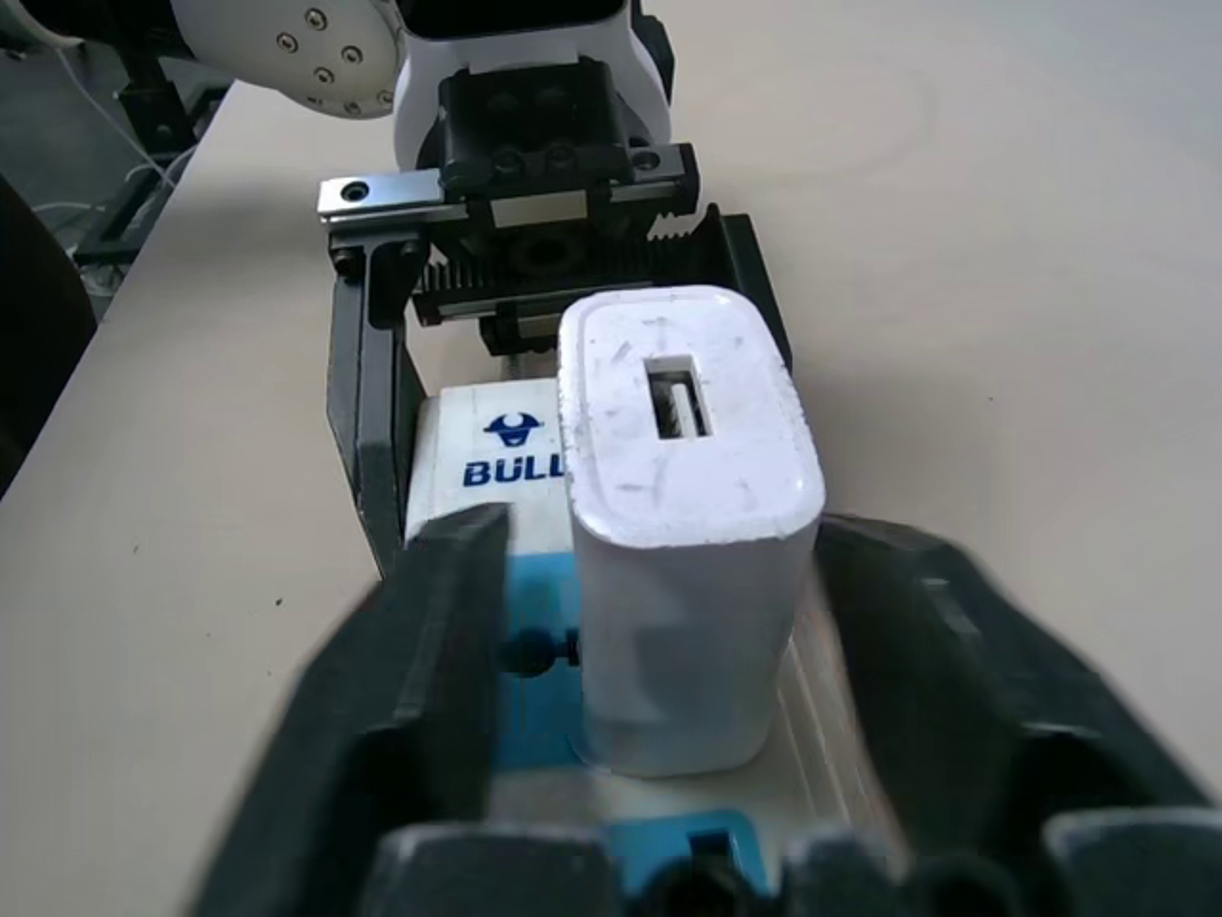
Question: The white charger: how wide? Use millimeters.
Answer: 26

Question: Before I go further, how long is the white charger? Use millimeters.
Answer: 67

